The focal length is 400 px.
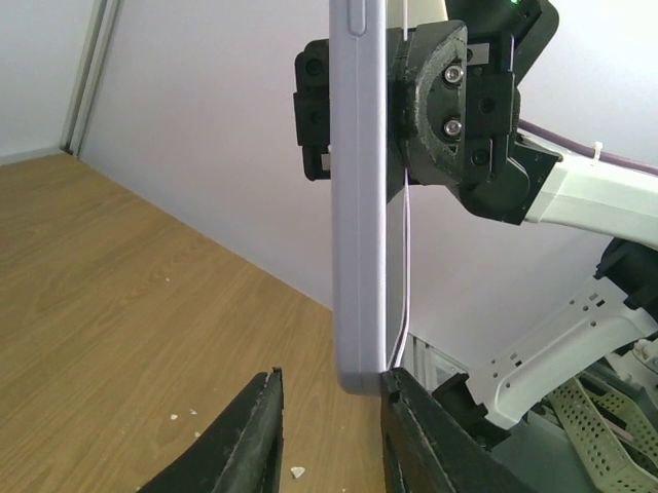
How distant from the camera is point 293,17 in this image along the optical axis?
630 mm

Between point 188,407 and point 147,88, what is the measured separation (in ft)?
1.836

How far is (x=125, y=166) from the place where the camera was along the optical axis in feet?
2.552

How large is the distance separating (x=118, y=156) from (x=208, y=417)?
1.837ft

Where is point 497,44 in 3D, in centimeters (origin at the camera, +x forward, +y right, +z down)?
(18.1, 7.7, -9.3)

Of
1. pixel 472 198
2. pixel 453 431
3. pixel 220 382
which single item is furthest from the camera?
pixel 220 382

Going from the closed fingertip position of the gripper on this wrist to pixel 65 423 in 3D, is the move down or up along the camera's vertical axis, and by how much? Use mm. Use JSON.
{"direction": "down", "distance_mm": 125}

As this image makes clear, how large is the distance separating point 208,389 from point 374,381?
0.437m

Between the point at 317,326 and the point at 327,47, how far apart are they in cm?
55.3

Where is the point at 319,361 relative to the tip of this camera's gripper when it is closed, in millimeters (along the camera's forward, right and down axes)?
(525, -13, 135)

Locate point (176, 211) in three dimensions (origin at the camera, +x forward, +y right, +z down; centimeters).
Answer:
(79.4, -29.8, -7.9)

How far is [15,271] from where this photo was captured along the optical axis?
469 millimetres

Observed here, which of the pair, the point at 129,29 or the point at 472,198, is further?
the point at 129,29

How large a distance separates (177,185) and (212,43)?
26.3cm

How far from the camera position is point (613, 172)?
0.307m

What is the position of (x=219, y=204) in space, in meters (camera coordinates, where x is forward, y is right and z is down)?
(0.773, -0.207, -0.088)

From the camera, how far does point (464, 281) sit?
75.6 centimetres

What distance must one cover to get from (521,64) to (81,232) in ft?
1.920

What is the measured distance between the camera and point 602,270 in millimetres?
411

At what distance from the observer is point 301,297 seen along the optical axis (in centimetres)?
73.7

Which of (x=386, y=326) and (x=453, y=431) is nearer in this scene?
(x=453, y=431)

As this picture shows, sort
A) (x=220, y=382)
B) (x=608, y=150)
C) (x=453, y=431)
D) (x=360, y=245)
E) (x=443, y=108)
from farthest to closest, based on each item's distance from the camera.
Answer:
(x=608, y=150)
(x=220, y=382)
(x=443, y=108)
(x=360, y=245)
(x=453, y=431)

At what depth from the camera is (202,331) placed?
545 millimetres

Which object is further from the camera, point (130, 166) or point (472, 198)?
point (130, 166)

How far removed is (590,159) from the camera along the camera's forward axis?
1.012 feet

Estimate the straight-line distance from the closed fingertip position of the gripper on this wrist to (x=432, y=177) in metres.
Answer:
0.105

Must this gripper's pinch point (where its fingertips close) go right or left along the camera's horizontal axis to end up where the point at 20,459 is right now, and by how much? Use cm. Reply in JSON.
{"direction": "left", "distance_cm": 25.4}
